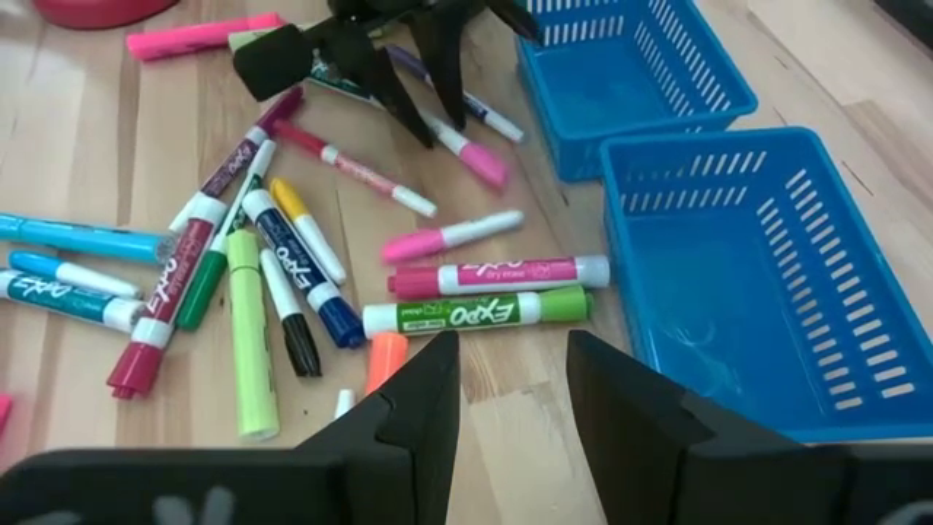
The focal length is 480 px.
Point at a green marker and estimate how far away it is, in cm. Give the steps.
Location: (561, 305)
Opposite edges: (363, 320), (591, 302)
Apparent span = √((591 - 363)² + (320 - 302)²) = 229 px
Actual span ≈ 12.0 cm
Depth = focal length × actual span / apparent span = 480 × 12.0 / 229 = 25.2 cm
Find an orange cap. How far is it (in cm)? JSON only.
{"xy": [389, 343], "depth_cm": 24.2}
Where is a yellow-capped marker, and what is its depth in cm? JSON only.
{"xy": [289, 203], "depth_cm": 29.1}
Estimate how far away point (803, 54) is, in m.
0.353
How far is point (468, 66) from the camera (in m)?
0.359
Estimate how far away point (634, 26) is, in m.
0.352
